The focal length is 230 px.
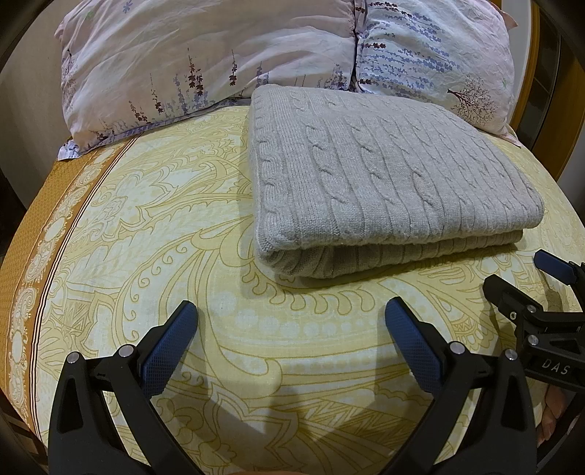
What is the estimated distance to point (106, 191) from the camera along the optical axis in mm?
181

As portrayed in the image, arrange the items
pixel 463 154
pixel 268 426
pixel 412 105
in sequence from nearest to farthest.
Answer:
pixel 268 426, pixel 463 154, pixel 412 105

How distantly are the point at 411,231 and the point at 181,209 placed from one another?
0.153 meters

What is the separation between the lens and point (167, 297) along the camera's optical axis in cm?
11.2

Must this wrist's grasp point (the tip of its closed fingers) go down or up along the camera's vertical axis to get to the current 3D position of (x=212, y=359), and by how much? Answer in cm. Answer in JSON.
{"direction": "down", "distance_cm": 2.6}

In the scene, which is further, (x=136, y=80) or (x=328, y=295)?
(x=136, y=80)

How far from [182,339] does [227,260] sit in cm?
5.5

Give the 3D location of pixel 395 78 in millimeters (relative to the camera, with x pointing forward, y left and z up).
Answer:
(242, -152, 232)

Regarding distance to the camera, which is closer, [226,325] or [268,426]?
[268,426]

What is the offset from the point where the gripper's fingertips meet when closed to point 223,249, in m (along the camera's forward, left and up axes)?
(0.003, 0.041, 0.027)

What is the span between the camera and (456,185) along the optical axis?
0.108 meters

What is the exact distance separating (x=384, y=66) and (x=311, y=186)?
0.292m

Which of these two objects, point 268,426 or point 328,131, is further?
point 328,131

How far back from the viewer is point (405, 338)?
8.1 cm

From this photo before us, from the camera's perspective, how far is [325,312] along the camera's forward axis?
4.32 inches

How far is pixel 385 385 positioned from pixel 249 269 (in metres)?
0.097

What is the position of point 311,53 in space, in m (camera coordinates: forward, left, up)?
(0.228, -0.027, 0.247)

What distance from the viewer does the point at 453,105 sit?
0.257 m

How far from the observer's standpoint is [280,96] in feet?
0.511

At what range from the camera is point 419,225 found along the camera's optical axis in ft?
0.319

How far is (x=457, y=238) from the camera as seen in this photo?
0.113 meters

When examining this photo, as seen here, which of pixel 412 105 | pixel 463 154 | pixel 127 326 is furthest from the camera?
pixel 412 105

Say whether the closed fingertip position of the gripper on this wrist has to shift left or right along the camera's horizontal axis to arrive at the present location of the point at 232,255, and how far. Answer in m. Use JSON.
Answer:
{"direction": "left", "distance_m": 0.035}

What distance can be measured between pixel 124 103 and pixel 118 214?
0.657ft

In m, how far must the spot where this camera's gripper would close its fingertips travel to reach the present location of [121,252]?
0.128

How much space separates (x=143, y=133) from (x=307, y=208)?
33.5 centimetres

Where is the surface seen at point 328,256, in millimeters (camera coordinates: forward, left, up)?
(105, -17, -9)
